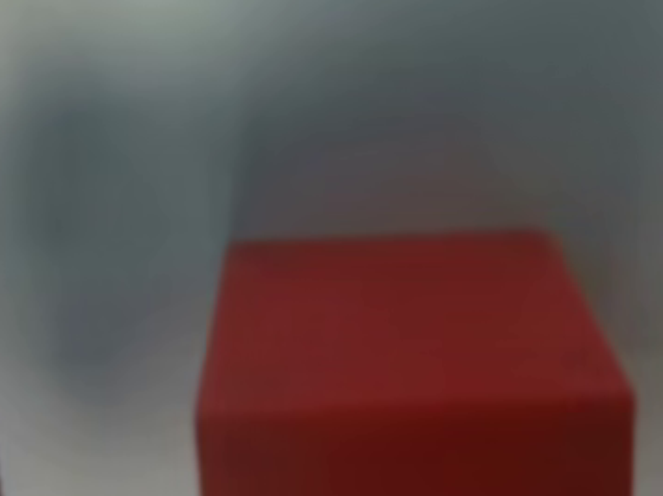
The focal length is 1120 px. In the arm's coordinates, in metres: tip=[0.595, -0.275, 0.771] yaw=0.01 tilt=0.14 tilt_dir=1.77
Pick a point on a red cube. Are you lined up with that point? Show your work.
Red cube: pixel (409, 413)
Spot straight below the gripper: (364, 439)
Gap right in the picture ≈ 0.004 m
Gap up in the picture ≈ 0.011 m
Picture right, in the arm's axes = (cos(yaw), sin(yaw)) = (cos(0.01), sin(0.01)) = (1.000, 0.010)
Picture up, in the arm's axes = (-sin(yaw), cos(yaw)) = (-0.010, 1.000)
Move = gap right × picture right + gap up × picture up = 0.004 × (1.000, 0.010) + 0.011 × (-0.010, 1.000) = (0.004, 0.011) m
Goal = tip + move = (0.595, -0.275) + (0.004, 0.011) = (0.599, -0.264) m
Distance to move = √(0.004² + 0.011²) = 0.012 m
Lined up (within 0.02 m)? 0.012 < 0.02, so yes
